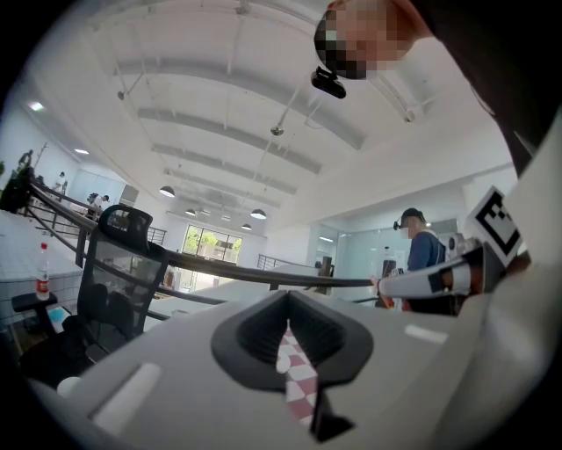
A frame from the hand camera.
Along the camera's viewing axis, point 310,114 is 1.82 m out.
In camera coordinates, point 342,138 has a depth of 2.21 m.
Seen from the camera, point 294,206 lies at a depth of 4.77 m.
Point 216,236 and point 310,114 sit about 5.51 m from each other.
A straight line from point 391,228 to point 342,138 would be 2.81 m long.
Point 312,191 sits 3.98 m from the camera.
